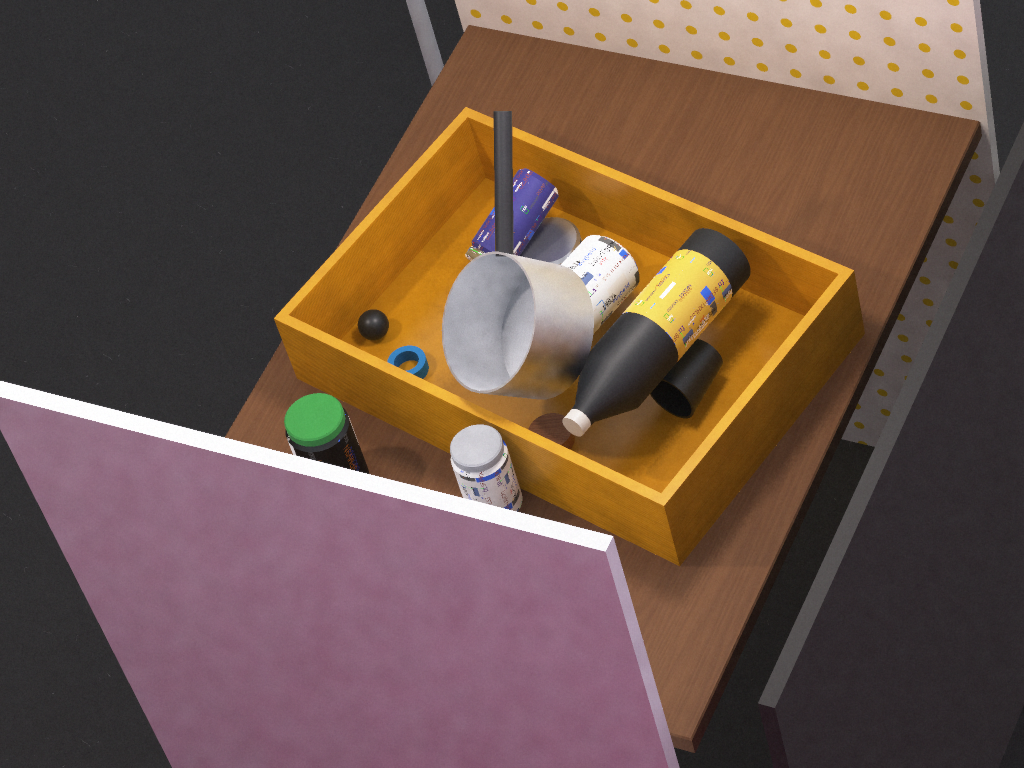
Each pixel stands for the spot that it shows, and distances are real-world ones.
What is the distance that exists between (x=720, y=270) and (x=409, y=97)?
1676 millimetres

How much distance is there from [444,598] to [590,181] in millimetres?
800

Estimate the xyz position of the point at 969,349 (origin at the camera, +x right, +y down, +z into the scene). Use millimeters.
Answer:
(549, -41, 3935)

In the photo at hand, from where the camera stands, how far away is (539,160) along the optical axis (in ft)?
13.748

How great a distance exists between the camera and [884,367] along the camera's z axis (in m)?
4.724

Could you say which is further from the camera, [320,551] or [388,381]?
[388,381]

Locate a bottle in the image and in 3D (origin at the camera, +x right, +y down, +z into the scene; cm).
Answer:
[658, 328], at (17.5, -6.6, 390.7)

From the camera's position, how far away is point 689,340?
12.920 ft

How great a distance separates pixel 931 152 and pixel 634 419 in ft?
1.792

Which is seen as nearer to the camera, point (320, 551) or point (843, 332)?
point (320, 551)

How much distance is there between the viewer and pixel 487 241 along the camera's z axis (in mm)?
4128

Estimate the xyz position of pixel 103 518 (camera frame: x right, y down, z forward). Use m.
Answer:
(-0.465, 0.153, 3.734)

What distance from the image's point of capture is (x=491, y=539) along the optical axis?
11.135 feet

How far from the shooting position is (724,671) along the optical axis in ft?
12.340

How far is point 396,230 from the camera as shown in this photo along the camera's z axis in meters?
4.191

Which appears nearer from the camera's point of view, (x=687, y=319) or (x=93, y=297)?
(x=687, y=319)

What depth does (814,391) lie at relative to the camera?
3976 mm

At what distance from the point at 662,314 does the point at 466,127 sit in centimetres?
46.7
